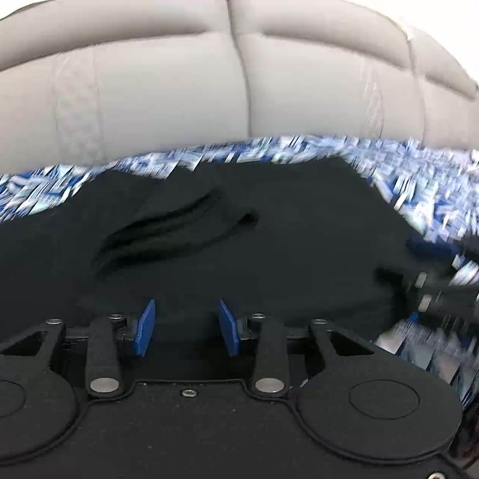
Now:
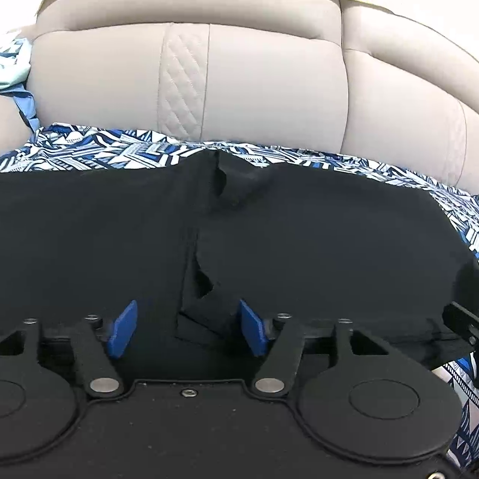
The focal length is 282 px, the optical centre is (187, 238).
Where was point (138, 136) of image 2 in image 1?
[46, 173]
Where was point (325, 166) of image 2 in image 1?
[228, 159]
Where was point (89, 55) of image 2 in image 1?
out of view
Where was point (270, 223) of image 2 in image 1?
[165, 233]
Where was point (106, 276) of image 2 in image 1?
[19, 325]
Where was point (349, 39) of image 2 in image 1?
[238, 24]
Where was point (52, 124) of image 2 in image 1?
out of view
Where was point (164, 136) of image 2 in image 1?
[71, 168]
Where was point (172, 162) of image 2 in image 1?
[73, 195]
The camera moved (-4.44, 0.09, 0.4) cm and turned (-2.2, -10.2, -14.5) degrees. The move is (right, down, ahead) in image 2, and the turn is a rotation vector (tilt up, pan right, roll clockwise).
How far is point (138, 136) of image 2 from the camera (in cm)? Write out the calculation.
Match in image 1: (46, 173)
Lens distortion: too large to triangulate
Estimated depth ≈ 47.9 cm
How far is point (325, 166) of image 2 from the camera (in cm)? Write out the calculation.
Match in image 1: (228, 159)
Lens distortion: too large to triangulate
Estimated depth ≈ 38.8 cm
